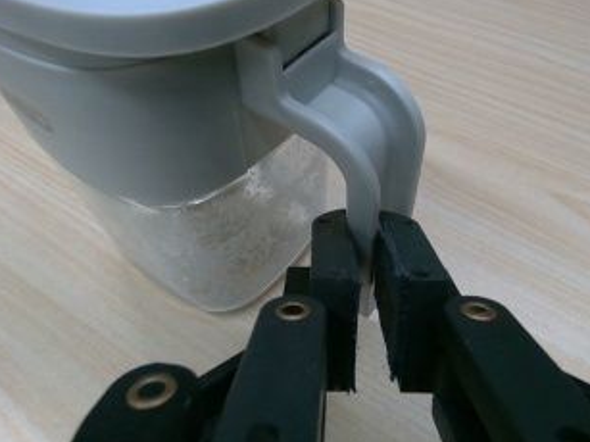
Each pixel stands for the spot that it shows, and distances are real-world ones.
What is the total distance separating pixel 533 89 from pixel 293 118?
199 millimetres

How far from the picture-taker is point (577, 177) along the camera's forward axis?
181 millimetres

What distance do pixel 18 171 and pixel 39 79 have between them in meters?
0.137

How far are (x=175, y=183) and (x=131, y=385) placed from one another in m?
0.053

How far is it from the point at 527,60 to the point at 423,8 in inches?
3.00

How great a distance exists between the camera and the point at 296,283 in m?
0.088

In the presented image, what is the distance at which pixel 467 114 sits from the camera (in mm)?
207

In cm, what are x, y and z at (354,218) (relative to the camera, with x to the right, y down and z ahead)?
(1.3, -0.1, 9.2)

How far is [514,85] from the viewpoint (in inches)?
8.61

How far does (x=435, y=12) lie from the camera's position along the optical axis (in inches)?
10.31

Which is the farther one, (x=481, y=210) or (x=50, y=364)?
(x=481, y=210)

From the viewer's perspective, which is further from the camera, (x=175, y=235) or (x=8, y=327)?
(x=8, y=327)

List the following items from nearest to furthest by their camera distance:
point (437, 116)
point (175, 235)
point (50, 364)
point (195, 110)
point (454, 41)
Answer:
1. point (195, 110)
2. point (175, 235)
3. point (50, 364)
4. point (437, 116)
5. point (454, 41)

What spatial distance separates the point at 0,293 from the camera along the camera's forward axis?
16.1 centimetres

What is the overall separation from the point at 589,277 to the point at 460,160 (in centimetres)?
7.2

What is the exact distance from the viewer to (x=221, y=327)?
0.491ft

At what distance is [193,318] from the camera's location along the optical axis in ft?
0.499

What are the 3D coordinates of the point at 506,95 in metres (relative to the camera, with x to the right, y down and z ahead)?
(0.113, -0.067, 0.214)

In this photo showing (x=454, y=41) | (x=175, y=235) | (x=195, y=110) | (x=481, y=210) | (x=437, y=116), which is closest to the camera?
(x=195, y=110)

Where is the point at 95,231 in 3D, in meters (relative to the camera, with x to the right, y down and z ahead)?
(-0.081, 0.004, 0.176)

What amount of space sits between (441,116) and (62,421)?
0.655ft

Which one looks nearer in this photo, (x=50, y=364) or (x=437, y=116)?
(x=50, y=364)

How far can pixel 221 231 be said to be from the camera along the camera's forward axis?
0.121 meters
